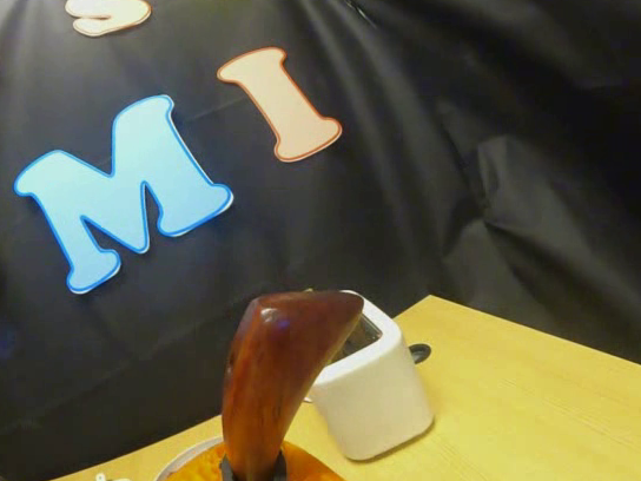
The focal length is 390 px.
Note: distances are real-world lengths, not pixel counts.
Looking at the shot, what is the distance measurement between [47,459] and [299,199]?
836 mm

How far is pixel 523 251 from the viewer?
0.73m

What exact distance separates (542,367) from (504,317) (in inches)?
14.35

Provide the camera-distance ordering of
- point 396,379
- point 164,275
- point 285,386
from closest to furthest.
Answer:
1. point 285,386
2. point 396,379
3. point 164,275

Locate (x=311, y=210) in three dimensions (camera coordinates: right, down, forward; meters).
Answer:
(-0.016, -0.067, 0.734)

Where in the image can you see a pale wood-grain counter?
[557, 463]

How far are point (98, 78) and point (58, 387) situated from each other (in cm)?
71.7

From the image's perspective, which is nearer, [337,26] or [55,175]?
[55,175]

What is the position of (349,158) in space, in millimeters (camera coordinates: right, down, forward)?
(64, -194, 769)

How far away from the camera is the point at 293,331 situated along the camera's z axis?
92 mm

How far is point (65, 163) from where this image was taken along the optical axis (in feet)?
1.88

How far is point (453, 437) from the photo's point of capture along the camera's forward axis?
37.6cm

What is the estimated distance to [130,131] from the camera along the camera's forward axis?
619 mm

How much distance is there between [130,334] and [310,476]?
622 mm

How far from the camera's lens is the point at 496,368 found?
0.47 meters

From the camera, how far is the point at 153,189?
2.068 feet

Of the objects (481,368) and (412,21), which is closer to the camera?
(481,368)

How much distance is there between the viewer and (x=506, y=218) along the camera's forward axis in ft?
2.48
